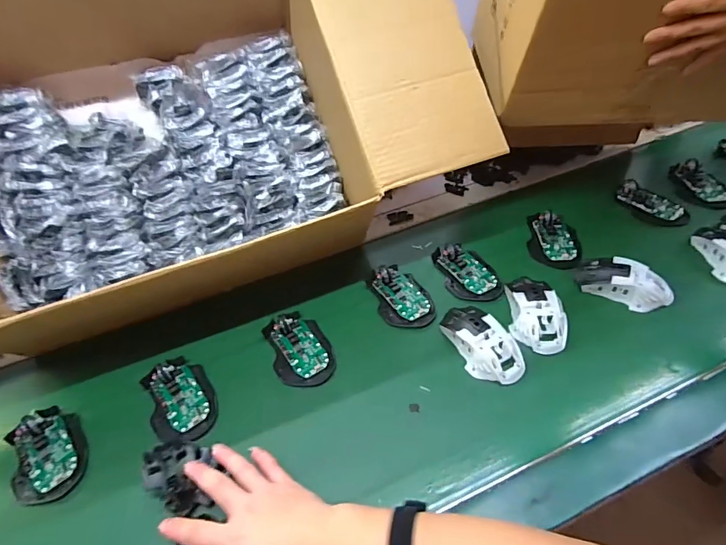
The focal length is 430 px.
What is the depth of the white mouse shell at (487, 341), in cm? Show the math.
Endpoints: (458, 307), (507, 385)
Actual size ~ 11.2 cm
Apparent size = sqrt((507 - 458)**2 + (385 - 307)**2) = 92 px
Depth = focal length * actual size / apparent size = 430 * 11.2 / 92 = 52.3 cm
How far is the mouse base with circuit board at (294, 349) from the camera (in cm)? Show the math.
Endpoints: (288, 312), (313, 386)
Actual size ~ 10.1 cm
Apparent size = sqrt((313 - 288)**2 + (386 - 312)**2) = 78 px
Depth = focal length * actual size / apparent size = 430 * 10.1 / 78 = 55.7 cm
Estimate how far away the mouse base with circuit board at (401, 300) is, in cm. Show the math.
Endpoints: (372, 270), (425, 326)
Actual size ~ 10.9 cm
Apparent size = sqrt((425 - 372)**2 + (326 - 270)**2) = 77 px
Depth = focal length * actual size / apparent size = 430 * 10.9 / 77 = 60.9 cm
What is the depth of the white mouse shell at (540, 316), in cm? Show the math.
Endpoints: (536, 280), (537, 353)
Actual size ~ 9.3 cm
Apparent size = sqrt((537 - 536)**2 + (353 - 280)**2) = 73 px
Depth = focal length * actual size / apparent size = 430 * 9.3 / 73 = 54.8 cm
